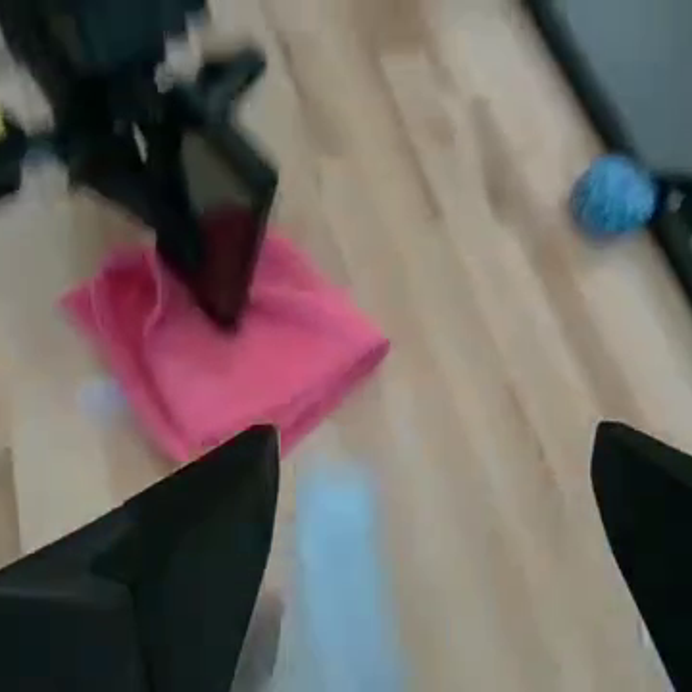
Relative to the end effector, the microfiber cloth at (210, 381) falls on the left.
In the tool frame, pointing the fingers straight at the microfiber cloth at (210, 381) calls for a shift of 11.5 centimetres left and 9.3 centimetres down.
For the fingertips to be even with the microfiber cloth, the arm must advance 24.5 centimetres.
